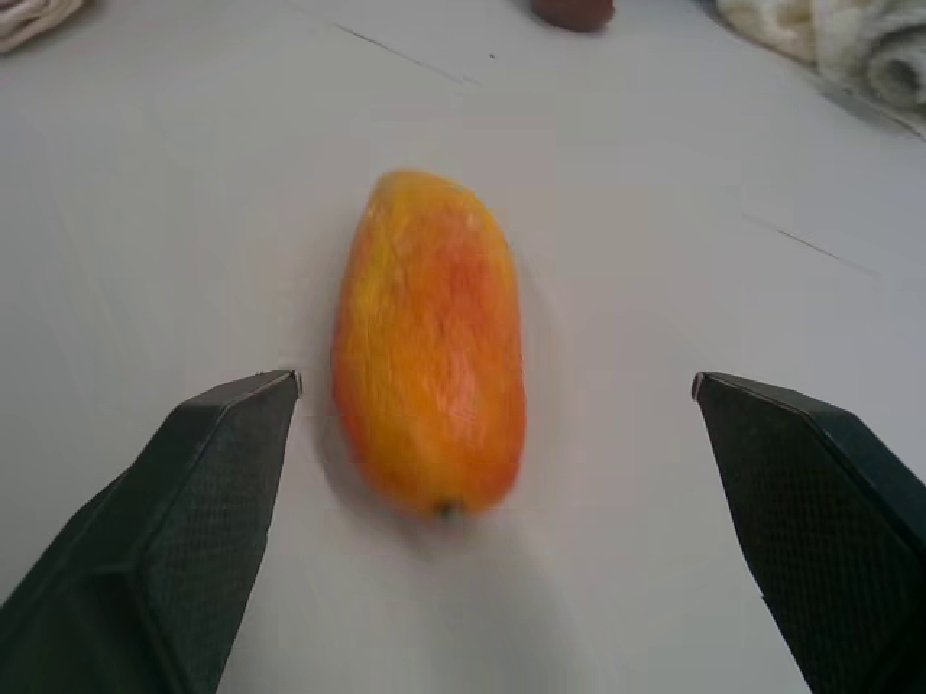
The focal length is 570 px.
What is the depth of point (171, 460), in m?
0.06
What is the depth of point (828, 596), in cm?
6.7
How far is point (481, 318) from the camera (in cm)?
15.0
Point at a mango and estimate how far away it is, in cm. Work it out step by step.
Pixel: (426, 350)
Opposite edges: (332, 347), (520, 339)
Size in pixels = √((520 − 332)² + (347 − 339)²) = 188 px
Physical size ≈ 5.0 cm
Depth = focal length × physical size / size in pixels = 570 × 5.0 / 188 = 15.2 cm
